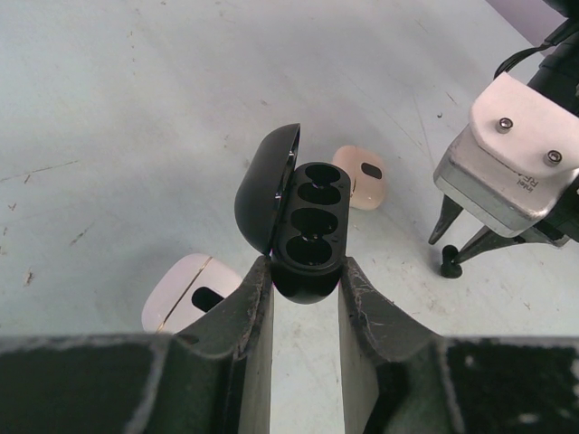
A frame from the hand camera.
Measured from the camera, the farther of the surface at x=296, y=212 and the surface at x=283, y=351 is the surface at x=283, y=351.
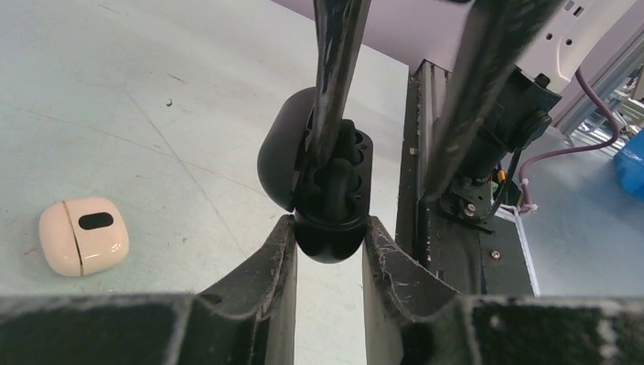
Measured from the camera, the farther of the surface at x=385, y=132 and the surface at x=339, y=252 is the surface at x=385, y=132.
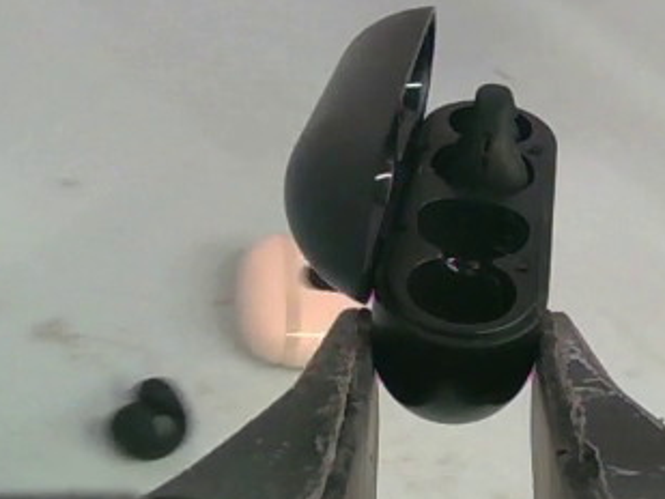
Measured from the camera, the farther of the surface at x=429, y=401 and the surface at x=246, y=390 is the surface at x=246, y=390.
